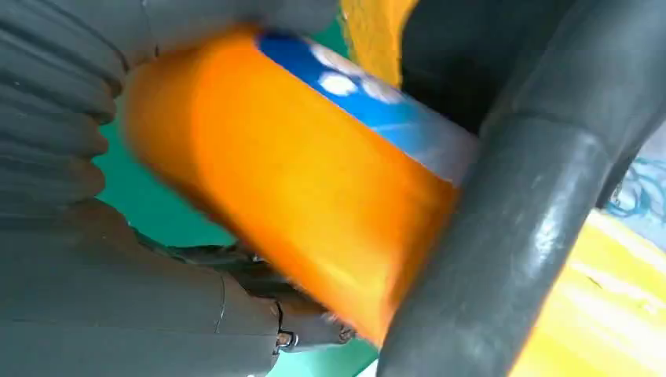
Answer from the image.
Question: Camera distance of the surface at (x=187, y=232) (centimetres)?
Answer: About 26.7 cm.

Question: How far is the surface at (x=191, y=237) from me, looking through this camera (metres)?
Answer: About 0.272 m.

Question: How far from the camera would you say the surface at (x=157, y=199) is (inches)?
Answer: About 9.5 in.

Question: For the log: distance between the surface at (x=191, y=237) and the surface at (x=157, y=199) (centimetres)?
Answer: About 4.6 cm.

